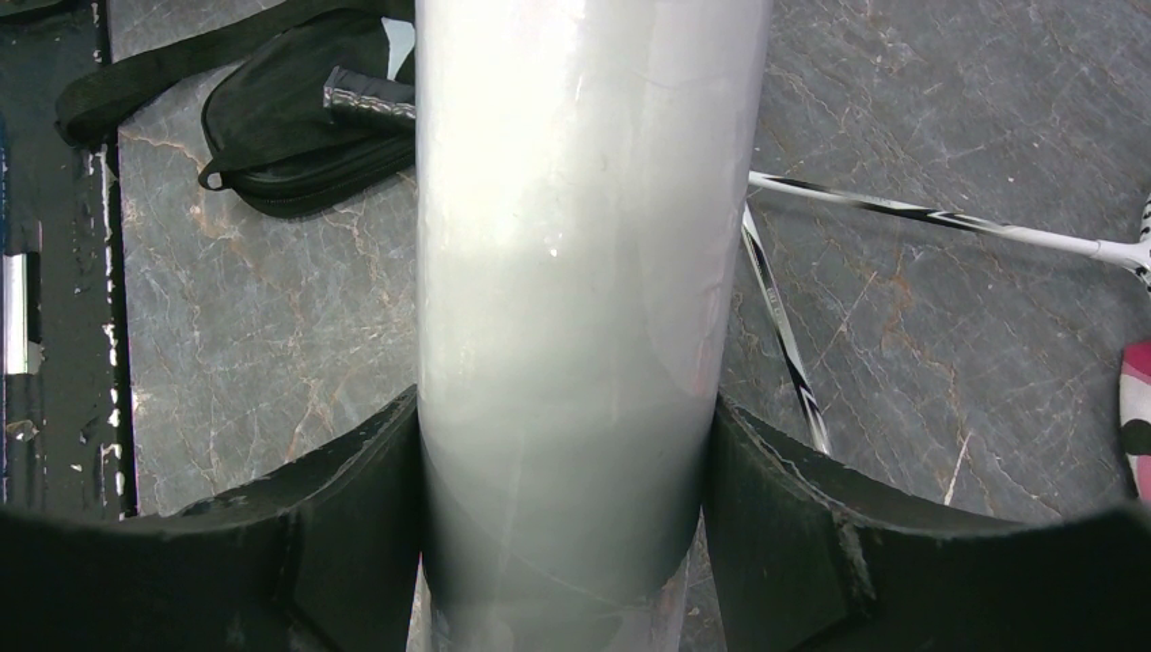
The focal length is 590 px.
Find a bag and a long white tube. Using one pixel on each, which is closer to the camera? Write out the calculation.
Bag: at (297, 159), depth ≈ 31.2 cm
Long white tube: at (589, 98), depth ≈ 8.6 cm
Compare the depths: 8.6 < 31.2
Answer: long white tube
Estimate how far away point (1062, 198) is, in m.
0.308
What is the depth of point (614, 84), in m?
0.086
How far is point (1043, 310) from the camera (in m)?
0.295
